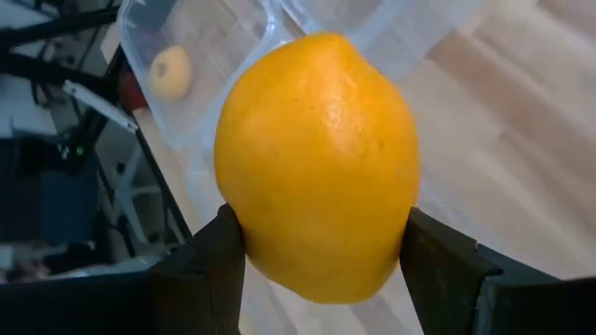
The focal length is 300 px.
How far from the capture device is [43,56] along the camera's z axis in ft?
1.844

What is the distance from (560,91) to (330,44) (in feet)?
0.975

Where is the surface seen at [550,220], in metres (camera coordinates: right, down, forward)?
(0.225, 0.047, 0.272)

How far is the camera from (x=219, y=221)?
0.086 metres

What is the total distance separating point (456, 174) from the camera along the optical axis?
1.034ft

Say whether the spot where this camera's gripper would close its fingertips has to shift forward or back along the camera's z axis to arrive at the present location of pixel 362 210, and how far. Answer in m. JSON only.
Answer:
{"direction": "back", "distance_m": 0.025}

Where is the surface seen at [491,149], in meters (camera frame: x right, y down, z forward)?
(0.187, -0.019, 0.300)

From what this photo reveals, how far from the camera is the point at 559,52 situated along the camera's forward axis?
0.275m

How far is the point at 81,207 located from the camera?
164.6 cm

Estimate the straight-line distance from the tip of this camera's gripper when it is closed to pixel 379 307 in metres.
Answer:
0.289

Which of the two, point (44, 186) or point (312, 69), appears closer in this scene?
point (312, 69)

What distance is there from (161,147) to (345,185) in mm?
593

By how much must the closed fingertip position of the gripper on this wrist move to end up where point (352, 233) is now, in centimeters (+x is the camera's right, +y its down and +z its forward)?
(0.3, 0.0, -2.4)

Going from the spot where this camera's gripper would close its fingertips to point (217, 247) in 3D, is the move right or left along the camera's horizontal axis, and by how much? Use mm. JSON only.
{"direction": "left", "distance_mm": 32}

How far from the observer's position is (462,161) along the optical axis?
313 millimetres

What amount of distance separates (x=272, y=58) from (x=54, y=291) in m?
0.075

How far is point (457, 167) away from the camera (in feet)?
1.034

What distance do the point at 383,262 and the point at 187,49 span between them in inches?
23.33

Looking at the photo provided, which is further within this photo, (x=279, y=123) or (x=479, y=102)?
(x=479, y=102)

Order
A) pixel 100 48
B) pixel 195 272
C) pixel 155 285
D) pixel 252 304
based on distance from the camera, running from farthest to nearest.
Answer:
1. pixel 100 48
2. pixel 252 304
3. pixel 195 272
4. pixel 155 285

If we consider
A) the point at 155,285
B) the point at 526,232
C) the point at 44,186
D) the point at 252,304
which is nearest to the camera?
the point at 155,285

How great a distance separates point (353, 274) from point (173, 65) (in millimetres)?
519

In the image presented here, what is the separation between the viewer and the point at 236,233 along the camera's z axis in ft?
0.278

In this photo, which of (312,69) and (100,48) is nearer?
(312,69)

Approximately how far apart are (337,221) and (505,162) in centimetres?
28.2

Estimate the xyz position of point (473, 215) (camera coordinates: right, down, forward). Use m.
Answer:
(0.172, 0.048, 0.305)

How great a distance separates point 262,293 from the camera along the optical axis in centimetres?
43.8
